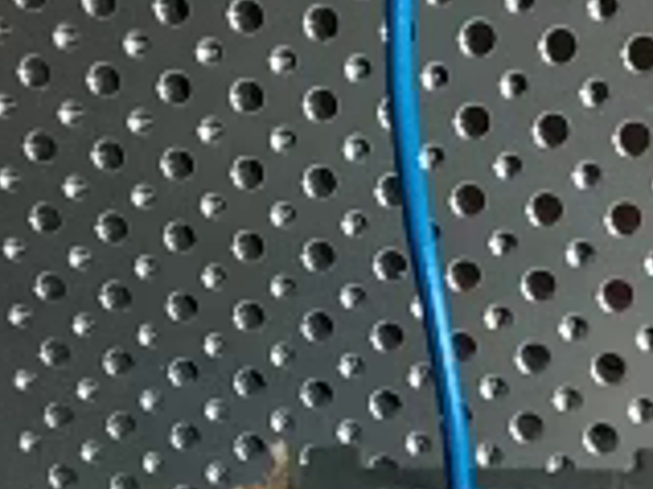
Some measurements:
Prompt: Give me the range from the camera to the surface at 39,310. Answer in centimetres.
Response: The camera is 36.8cm from the surface at 39,310.

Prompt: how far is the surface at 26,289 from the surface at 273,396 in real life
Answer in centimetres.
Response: About 7.8cm, straight-line.

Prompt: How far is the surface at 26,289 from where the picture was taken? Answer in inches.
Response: About 14.5in.

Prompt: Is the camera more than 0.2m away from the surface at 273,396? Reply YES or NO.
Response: YES

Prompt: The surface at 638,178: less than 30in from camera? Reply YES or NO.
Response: YES

